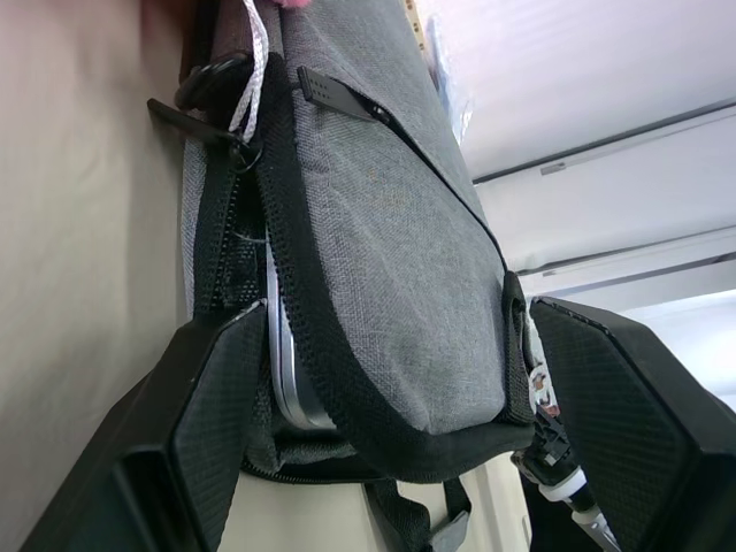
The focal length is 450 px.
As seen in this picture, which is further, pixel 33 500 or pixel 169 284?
pixel 169 284

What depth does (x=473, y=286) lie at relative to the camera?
16.7cm

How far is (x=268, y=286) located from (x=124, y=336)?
0.03 metres

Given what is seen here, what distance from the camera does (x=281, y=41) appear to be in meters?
0.11

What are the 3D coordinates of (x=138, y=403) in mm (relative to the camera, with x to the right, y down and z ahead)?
(-32, 18, 65)

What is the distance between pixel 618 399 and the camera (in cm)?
7.0

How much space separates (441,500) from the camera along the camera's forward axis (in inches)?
11.18

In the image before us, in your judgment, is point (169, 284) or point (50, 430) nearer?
point (50, 430)

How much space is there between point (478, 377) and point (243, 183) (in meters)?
0.09

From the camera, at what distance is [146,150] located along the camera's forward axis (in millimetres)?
110

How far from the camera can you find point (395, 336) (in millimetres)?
103

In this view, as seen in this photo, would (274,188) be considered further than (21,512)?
Yes

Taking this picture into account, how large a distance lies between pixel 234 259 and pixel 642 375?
7.7 cm

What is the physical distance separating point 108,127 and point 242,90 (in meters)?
0.03

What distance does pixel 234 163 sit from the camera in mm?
99

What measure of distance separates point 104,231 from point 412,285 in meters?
0.07

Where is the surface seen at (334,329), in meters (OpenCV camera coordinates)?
(-0.006, 0.010, 0.092)

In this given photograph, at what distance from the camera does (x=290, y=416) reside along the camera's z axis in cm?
10.0

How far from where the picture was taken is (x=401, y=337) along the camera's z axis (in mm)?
105

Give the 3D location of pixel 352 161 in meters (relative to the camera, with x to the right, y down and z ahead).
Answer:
(-0.003, -0.028, 0.110)

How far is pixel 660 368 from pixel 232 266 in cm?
7.9
